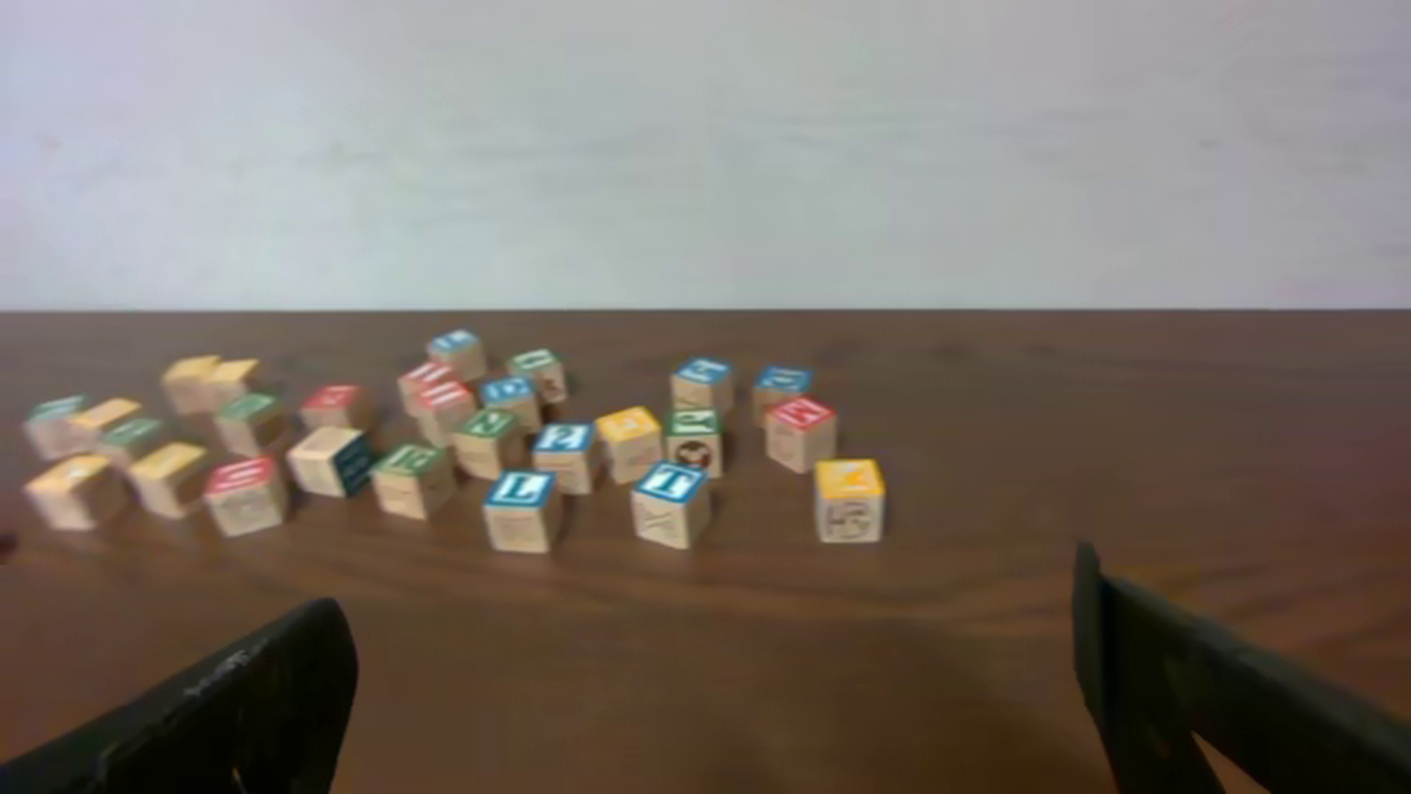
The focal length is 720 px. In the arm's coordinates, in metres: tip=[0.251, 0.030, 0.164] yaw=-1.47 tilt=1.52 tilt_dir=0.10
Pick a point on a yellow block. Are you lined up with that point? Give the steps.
Yellow block: at (849, 486)
Where the gripper would land if lowered vertically: below the picture
Error right in the picture ≈ 0.065 m
Error up in the picture ≈ 0.227 m
Picture right, in the arm's axes = (cos(yaw), sin(yaw)) = (cos(-1.47), sin(-1.47)) = (0.101, -0.995)
Picture up, in the arm's axes = (-sin(yaw), cos(yaw)) = (0.995, 0.101)
Move = error right × picture right + error up × picture up = 0.065 × (0.101, -0.995) + 0.227 × (0.995, 0.101) = (0.232, -0.042) m
Goal = tip + move = (0.251, 0.030) + (0.232, -0.042) = (0.483, -0.012) m
Distance to move = √(0.232² + (-0.042)²) = 0.236 m
Lined up (within 0.02 m)? 0.236 ≥ 0.02, so no
